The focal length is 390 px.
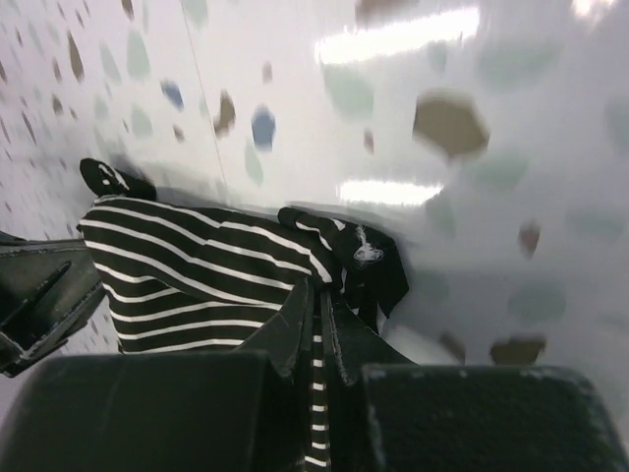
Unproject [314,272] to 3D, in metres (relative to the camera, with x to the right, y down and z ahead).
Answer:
(-0.003, 0.011, 0.135)

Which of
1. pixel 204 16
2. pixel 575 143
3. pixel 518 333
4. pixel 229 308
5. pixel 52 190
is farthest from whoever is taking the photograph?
pixel 52 190

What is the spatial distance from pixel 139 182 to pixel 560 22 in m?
0.201

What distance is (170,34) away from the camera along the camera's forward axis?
155 mm

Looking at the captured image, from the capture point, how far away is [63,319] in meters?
0.218

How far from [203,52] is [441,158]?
0.333 ft

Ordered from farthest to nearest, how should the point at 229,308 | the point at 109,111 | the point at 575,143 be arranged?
the point at 109,111, the point at 229,308, the point at 575,143

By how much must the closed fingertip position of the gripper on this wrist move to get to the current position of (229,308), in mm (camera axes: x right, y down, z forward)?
(-39, 11, 19)

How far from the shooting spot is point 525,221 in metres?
0.099

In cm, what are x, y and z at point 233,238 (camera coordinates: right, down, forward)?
(-3.6, -0.1, 15.6)

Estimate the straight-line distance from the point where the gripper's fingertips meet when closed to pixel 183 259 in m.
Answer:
0.058

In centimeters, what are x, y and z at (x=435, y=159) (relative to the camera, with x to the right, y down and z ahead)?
(3.1, -2.3, 10.7)

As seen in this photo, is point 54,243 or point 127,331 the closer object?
point 127,331

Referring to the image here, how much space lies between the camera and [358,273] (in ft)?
0.409

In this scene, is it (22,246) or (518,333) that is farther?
(22,246)

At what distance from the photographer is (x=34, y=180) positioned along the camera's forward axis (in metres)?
0.354

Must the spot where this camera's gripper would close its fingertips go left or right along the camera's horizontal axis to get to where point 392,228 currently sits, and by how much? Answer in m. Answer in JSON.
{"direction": "right", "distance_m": 0.024}

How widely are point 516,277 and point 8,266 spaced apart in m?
0.255

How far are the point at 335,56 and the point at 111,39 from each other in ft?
0.436

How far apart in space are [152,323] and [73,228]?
0.734 ft

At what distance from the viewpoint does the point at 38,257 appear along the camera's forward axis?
0.218 m

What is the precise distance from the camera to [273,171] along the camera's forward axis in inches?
5.88

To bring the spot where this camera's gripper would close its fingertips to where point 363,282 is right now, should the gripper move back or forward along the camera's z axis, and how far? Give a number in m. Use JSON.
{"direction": "back", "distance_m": 0.022}

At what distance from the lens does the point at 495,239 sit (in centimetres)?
10.5

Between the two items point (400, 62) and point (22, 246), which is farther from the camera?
point (22, 246)

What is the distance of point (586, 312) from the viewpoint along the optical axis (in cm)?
9.8
